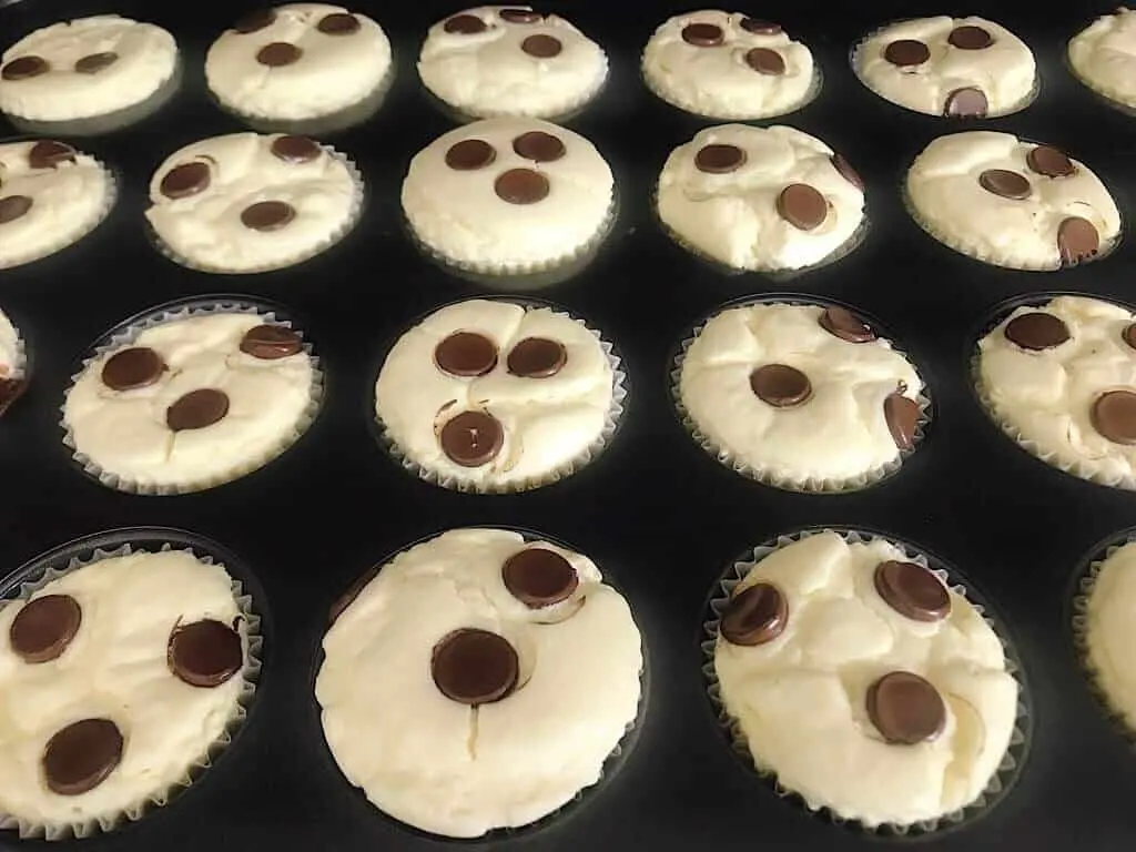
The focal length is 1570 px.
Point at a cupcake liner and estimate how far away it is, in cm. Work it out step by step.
Position in the image: (952, 584)
Endpoints: (711, 594), (1021, 772)
Apparent span = sqrt((1021 - 711)^2 + (772 - 594)^2) = 357 px
Actual span ≈ 7.1 cm
Distance from the camera = focal length * actual span / apparent span = 1570 * 7.1 / 357 = 31.2 cm
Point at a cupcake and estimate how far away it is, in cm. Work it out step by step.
Position in the image: (479, 681)
Endpoints: (332, 752), (629, 611)
Apparent span = sqrt((629 - 332)^2 + (752 - 611)^2) = 329 px
Actual span ≈ 6.5 cm
Distance from the camera = focal length * actual span / apparent span = 1570 * 6.5 / 329 = 31.0 cm
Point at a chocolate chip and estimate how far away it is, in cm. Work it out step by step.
Position in the image: (474, 667)
Endpoints: (430, 660), (519, 672)
Apparent span = sqrt((519 - 430)^2 + (672 - 660)^2) = 90 px
Actual span ≈ 1.8 cm
Distance from the camera = focal length * actual span / apparent span = 1570 * 1.8 / 90 = 31.4 cm
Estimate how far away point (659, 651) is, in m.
0.320
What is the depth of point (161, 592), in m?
0.323
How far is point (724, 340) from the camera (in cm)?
36.6
